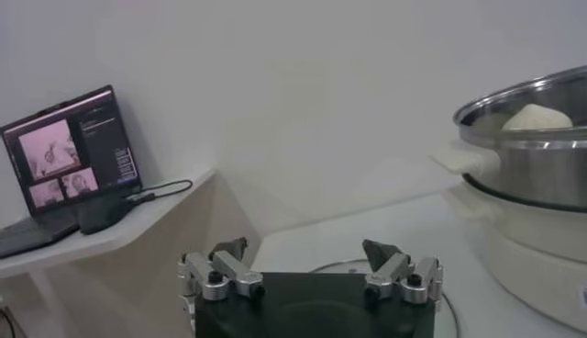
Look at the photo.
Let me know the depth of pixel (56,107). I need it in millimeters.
730
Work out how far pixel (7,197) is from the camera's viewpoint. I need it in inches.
33.0
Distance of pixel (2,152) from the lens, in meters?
0.800
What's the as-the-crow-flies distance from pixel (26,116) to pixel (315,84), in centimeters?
75.2
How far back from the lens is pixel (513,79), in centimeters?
60.4
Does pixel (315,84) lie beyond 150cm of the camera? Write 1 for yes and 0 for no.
0
